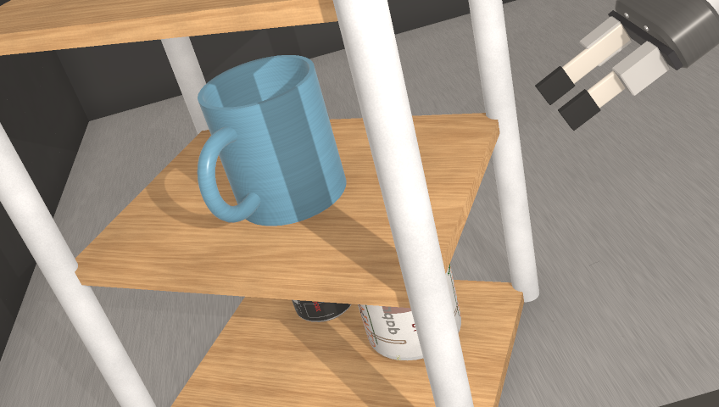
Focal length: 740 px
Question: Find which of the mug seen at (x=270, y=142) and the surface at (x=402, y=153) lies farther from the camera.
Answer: The mug seen at (x=270, y=142)

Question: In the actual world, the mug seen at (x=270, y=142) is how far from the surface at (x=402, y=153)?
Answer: About 13.2cm

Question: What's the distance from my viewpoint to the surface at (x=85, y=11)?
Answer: About 37.2cm

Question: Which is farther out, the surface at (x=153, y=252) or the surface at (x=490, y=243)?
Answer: The surface at (x=490, y=243)

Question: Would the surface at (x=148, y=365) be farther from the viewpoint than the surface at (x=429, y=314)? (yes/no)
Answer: Yes

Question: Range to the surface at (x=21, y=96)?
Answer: About 92.8cm

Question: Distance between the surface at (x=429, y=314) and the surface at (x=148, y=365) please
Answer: About 36.0cm

